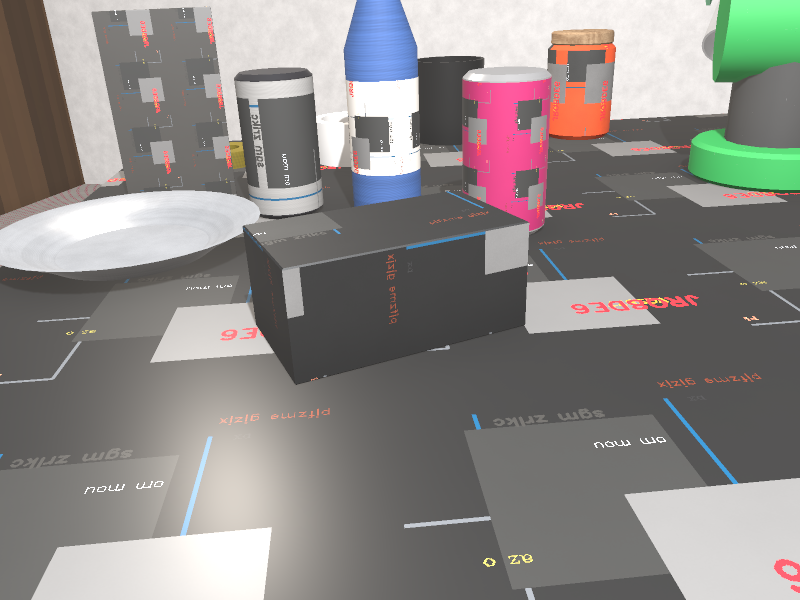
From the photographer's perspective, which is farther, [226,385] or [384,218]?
[384,218]

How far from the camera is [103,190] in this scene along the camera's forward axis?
723mm

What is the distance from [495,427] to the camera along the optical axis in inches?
11.89

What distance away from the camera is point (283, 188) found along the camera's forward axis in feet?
1.927

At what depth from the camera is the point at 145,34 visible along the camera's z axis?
1.917ft

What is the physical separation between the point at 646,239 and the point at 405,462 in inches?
12.64

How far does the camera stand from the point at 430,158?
80.4 cm

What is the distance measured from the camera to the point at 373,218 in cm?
38.3

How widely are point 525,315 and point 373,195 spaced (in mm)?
230

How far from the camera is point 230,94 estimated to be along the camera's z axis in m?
3.802

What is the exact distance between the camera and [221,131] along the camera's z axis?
0.630 meters

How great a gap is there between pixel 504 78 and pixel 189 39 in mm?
288

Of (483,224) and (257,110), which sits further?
(257,110)

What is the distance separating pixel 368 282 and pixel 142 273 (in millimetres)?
217

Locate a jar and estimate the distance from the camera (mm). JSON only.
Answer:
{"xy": [581, 83], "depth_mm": 835}

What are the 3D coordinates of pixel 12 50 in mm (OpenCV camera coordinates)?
(-2099, -1351, 3699)

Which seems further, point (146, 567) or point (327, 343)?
point (327, 343)

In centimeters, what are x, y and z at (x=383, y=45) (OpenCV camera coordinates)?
(-1.3, -19.6, 52.7)
